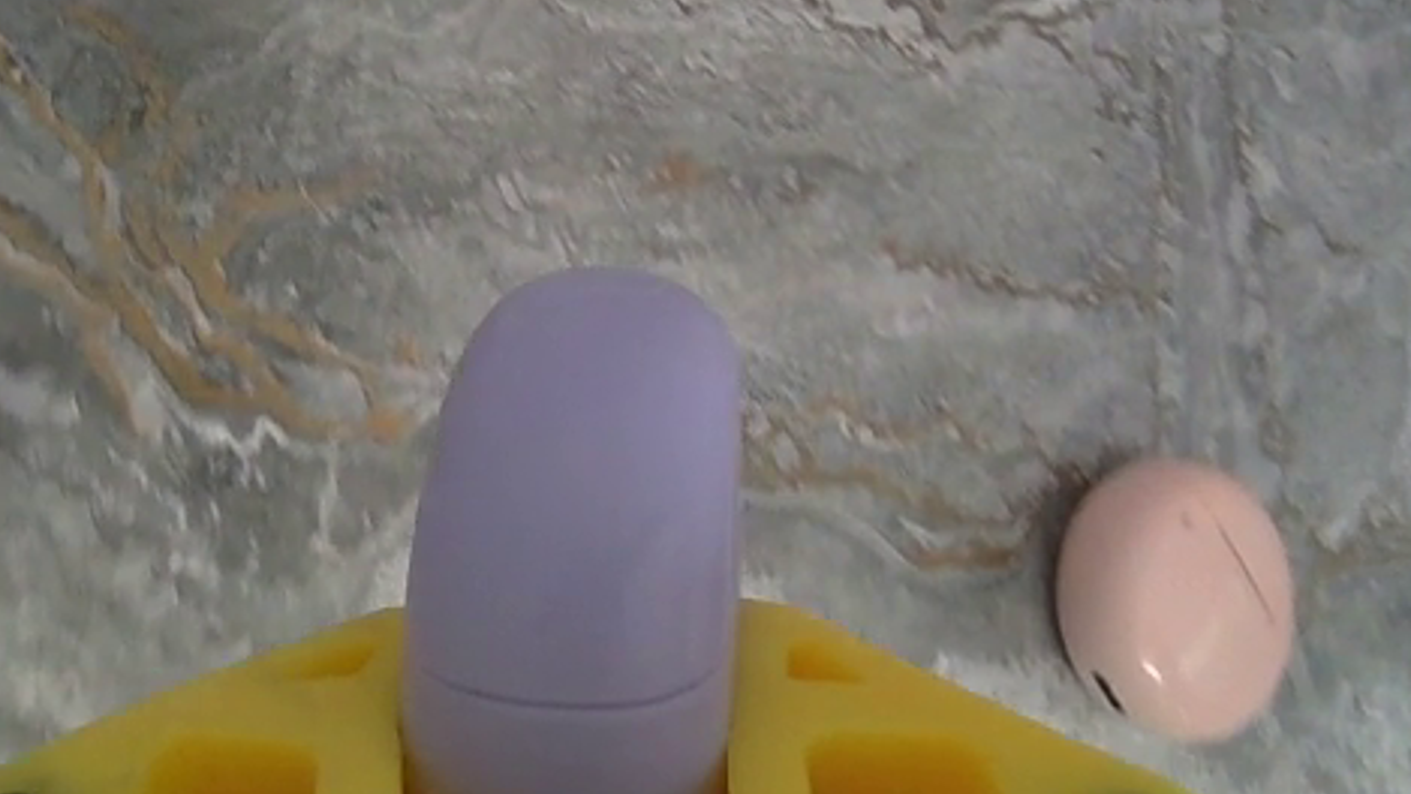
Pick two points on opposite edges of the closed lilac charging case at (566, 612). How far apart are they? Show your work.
Actual size ≈ 1.9 cm
Endpoints: (408, 603), (736, 622)
Size in the image = √((736 − 408)² + (622 − 603)²) = 329 px
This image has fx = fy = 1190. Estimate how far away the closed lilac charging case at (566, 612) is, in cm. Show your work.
Distance from the camera = focal length × actual size ÷ size in the image = 1190 × 1.9 ÷ 329 = 6.9 cm
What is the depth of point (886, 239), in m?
0.210
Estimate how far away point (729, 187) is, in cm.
19.5
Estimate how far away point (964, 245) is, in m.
0.219
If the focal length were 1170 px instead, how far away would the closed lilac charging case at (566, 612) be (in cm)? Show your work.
Distance from the camera = focal length × actual size ÷ size in the image = 1170 × 1.9 ÷ 329 = 6.8 cm
